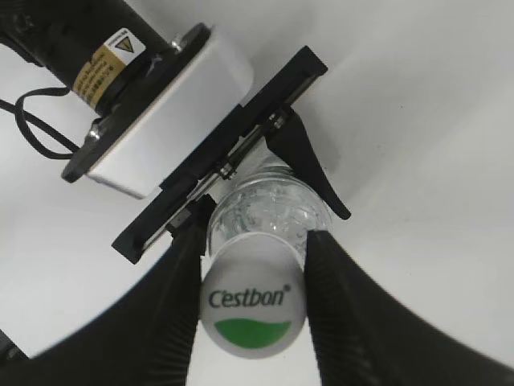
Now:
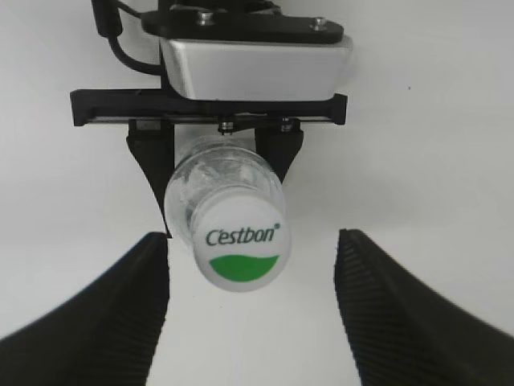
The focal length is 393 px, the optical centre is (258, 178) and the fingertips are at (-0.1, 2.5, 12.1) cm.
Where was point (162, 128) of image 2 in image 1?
[192, 211]
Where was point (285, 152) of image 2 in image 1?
[297, 143]
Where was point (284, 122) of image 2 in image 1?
[273, 120]
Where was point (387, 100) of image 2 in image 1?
out of view
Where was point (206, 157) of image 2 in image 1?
[218, 216]
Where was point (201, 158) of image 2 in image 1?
[215, 220]
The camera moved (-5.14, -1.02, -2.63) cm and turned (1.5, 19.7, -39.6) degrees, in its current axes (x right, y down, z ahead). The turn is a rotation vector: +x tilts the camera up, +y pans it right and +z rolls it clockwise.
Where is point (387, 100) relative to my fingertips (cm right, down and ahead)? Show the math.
Same point in image 1: out of view, so can't triangulate
Depth ≈ 33.8 cm
Right of the camera = (x - centre x) · depth / focal length = (387 - 258) · 33.8 / 393 = 11.1 cm
Down from the camera = (y - centre y) · depth / focal length = (100 - 178) · 33.8 / 393 = -6.7 cm
From the fingertips = (right, down, depth) - fingertips = (11.1, -6.7, 33.8) - (-0.1, 2.5, 12.1) = (11.2, -9.2, 21.7) cm
Would the fingertips close on that exact spot? no
